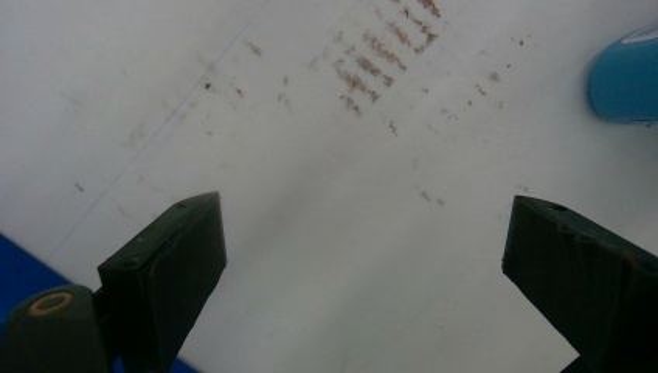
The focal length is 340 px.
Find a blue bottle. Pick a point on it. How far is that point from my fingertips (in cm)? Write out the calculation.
Where the fingertips would meet: at (358, 209), depth ≈ 11.4 cm
Blue bottle: at (624, 67), depth ≈ 16.5 cm
Forward = object depth - fingertip depth = 16.5 - 11.4 = 5.1 cm
Right of the fingertips ≈ 13.6 cm
Down from the fingertips ≈ -6.6 cm
Distance = √(forward² + right² + down²) = √(5.1² + 13.6² + (-6.6)²) = 16.0 cm
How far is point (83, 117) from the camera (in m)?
0.183
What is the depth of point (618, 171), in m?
0.202
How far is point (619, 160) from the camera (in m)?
0.201
